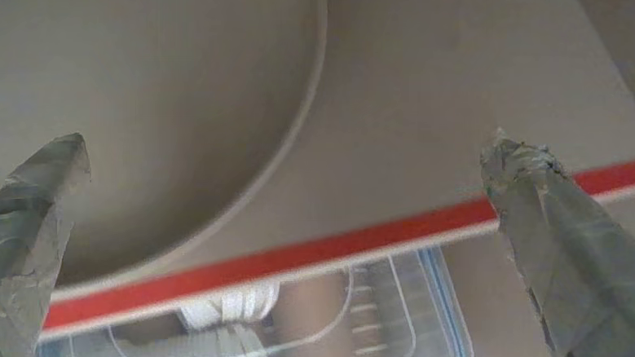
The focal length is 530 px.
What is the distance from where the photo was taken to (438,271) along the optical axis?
0.385 m

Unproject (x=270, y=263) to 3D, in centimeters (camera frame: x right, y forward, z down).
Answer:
(-1.7, 18.7, 3.0)

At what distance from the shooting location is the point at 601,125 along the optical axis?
0.211 meters

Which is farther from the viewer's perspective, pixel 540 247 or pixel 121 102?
pixel 121 102

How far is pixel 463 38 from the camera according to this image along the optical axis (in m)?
0.231

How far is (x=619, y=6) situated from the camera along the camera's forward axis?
20.1 cm

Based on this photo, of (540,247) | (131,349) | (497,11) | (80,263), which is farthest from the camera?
(131,349)

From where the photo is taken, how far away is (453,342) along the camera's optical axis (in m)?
0.369

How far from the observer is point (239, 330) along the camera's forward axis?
401 millimetres

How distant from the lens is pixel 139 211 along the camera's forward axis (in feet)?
0.647

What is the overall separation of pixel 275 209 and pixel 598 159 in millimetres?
119

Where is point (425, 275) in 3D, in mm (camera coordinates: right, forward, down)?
(75, 388, 69)

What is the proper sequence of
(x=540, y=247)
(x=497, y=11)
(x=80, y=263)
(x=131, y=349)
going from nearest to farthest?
(x=540, y=247)
(x=80, y=263)
(x=497, y=11)
(x=131, y=349)

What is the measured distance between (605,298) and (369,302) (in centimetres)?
32.5

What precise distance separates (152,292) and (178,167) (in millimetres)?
51

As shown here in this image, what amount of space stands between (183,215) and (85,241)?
0.038 meters

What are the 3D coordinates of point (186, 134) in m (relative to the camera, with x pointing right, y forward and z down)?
(-0.054, 0.213, -0.018)

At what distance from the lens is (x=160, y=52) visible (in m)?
0.229

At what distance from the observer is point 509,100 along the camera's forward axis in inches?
8.62

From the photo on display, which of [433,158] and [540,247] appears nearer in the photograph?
[540,247]

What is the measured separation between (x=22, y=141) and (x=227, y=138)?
0.089 m

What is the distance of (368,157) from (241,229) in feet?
0.187

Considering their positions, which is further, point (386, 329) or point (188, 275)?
point (386, 329)
